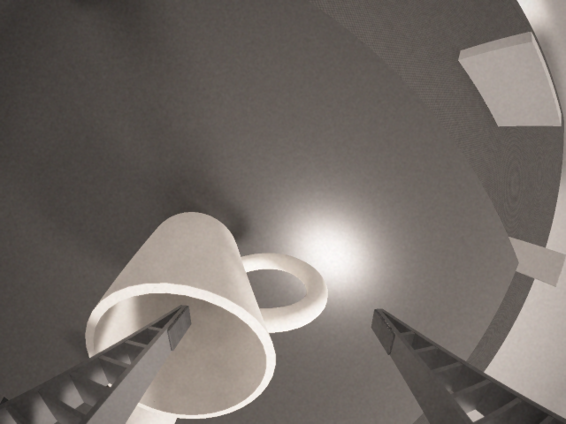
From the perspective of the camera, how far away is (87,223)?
0.439ft

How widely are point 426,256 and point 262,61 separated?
0.806ft

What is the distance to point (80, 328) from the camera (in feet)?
0.46

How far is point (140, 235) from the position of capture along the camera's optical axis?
0.484ft

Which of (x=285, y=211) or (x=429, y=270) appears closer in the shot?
(x=285, y=211)

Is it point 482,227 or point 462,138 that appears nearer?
point 482,227

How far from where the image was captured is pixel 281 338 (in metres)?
0.20

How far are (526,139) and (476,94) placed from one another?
3.872ft

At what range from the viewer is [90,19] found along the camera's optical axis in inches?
4.00

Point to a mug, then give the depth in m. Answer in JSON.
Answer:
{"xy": [216, 336], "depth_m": 0.117}

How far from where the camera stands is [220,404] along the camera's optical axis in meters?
0.07

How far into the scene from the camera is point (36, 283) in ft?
0.40

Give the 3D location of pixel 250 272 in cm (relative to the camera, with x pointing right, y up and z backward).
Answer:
(-2.4, -4.5, -17.5)

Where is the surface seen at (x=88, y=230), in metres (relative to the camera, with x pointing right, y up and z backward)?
(-0.139, -0.013, -0.135)

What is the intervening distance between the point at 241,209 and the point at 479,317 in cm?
47.9

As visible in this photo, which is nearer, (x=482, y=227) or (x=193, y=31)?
(x=193, y=31)

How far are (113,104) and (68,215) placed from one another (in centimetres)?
8.6

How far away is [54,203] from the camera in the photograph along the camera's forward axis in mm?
123
